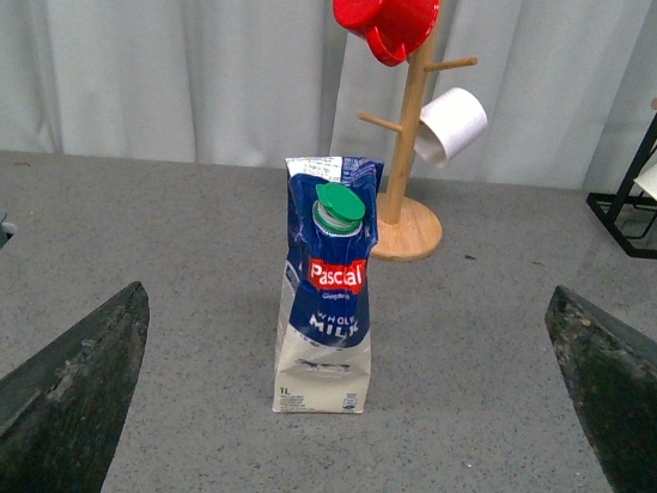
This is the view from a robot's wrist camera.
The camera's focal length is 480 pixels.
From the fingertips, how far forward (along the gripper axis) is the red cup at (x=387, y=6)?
approx. 34.6 centimeters
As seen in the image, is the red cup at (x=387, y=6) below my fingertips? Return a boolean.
false
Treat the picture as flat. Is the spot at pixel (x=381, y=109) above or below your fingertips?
above
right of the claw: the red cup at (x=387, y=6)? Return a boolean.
true
